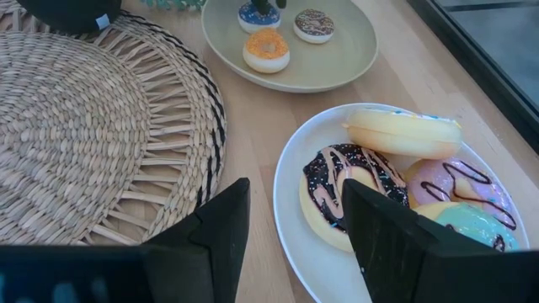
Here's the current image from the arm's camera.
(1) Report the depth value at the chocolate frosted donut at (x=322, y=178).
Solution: roughly 7.9in
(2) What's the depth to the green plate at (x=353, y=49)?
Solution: roughly 12.5in
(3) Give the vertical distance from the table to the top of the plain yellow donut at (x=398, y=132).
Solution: roughly 2.8in
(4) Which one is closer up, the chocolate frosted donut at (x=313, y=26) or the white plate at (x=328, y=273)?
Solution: the white plate
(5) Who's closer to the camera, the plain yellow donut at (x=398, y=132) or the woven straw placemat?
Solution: the plain yellow donut
